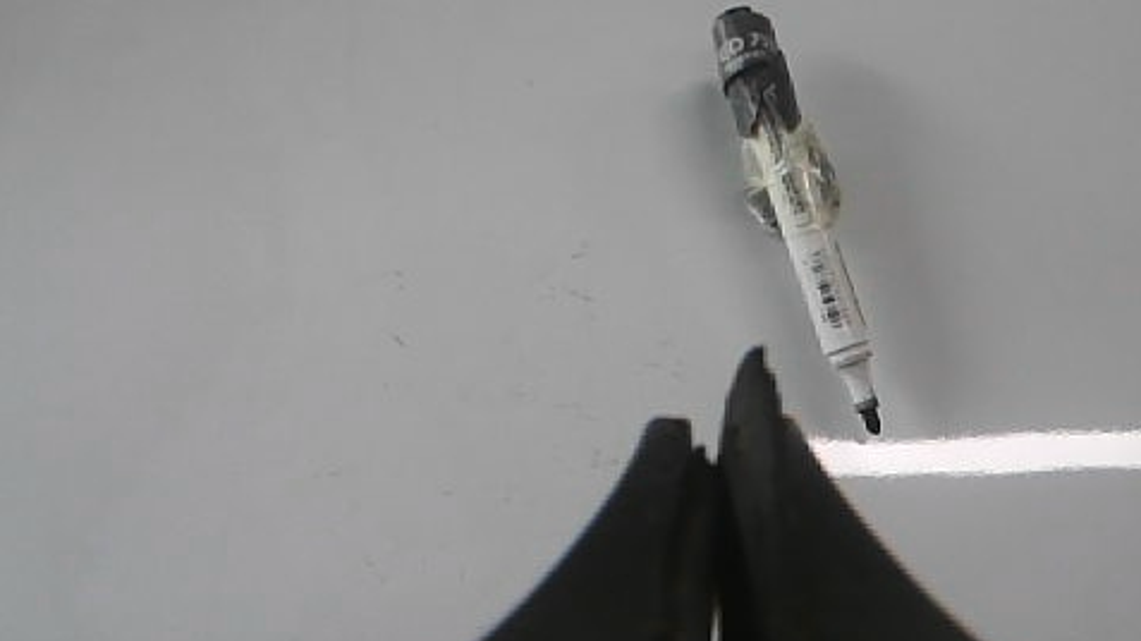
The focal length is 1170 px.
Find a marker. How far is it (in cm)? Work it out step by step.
Location: (790, 178)
Edges: (745, 7), (837, 374)
Size in the image = √((837 − 745)² + (374 − 7)²) = 378 px
Real size ≈ 11.8 cm
Distance from the camera = focal length × real size ÷ size in the image = 1170 × 11.8 ÷ 378 = 36.5 cm
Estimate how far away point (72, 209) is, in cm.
38.5
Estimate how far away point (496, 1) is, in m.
0.40
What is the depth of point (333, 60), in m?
0.40
